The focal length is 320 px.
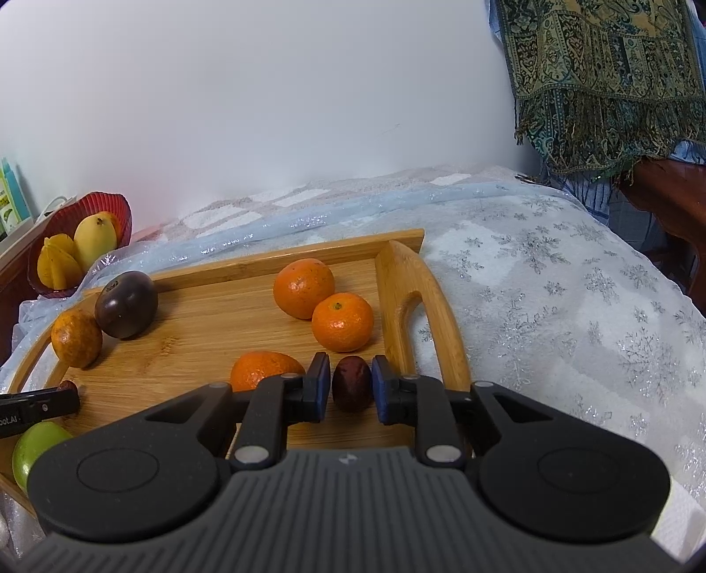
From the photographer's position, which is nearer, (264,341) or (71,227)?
(264,341)

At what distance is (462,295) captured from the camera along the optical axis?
0.762 ft

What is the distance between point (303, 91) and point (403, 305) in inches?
18.63

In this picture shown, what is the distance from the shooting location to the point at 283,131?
1.784 ft

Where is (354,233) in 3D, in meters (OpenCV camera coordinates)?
(0.006, -0.049, 0.342)

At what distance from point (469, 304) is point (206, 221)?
433 millimetres

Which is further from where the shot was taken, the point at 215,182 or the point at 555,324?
the point at 215,182

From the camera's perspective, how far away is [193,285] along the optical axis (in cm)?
29.0

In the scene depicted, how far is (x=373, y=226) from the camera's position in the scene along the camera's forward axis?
352 mm

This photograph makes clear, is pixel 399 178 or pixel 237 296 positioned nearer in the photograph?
pixel 237 296

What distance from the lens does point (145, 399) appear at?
189 millimetres

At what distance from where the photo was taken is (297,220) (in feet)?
1.236

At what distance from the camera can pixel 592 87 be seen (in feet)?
1.198

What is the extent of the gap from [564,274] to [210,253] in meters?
0.365

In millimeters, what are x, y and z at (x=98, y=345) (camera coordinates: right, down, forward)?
(-220, 57, 223)

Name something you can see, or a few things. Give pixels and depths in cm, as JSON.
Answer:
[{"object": "darker date", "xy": [352, 388], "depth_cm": 13.3}]

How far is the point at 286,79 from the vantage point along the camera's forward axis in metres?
0.489

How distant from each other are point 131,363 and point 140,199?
0.518 metres
